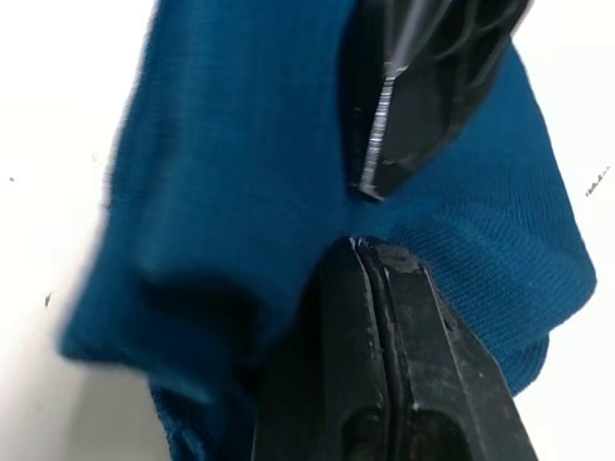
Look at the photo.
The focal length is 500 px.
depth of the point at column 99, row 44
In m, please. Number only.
0.124
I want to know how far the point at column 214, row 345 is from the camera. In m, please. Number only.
0.068
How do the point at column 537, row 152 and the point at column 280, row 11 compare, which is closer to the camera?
point at column 280, row 11
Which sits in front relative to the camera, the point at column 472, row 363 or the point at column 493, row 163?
point at column 472, row 363
